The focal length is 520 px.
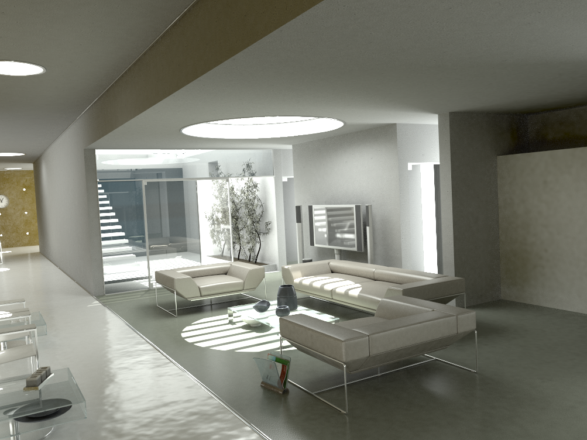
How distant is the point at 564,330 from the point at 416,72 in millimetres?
3516

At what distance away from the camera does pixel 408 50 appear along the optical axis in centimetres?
376

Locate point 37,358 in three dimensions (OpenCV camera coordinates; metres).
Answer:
(-2.22, 1.20, 4.48)

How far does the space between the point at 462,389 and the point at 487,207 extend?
3782mm

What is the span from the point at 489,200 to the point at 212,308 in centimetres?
442

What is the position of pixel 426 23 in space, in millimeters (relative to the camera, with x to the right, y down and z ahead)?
(813, -1200, 3166)

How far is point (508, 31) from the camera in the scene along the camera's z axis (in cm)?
342

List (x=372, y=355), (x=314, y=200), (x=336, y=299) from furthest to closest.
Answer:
(x=314, y=200), (x=336, y=299), (x=372, y=355)

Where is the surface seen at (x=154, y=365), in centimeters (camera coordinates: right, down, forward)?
(-144, 151, 537)

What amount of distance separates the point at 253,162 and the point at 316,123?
2.80 metres

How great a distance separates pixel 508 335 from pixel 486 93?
2704mm

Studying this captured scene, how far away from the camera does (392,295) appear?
235 inches

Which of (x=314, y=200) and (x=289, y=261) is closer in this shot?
(x=314, y=200)

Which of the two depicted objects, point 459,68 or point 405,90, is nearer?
point 459,68

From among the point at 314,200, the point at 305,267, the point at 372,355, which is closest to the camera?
the point at 372,355

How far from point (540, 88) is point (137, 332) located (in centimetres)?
563

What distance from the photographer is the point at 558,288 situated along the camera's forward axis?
6876 millimetres

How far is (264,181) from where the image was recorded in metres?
11.8

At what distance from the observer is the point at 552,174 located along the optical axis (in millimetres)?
6835

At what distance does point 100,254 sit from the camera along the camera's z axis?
9570 millimetres

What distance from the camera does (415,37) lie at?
346 centimetres

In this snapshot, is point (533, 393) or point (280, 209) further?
point (280, 209)

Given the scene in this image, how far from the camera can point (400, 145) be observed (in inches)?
314
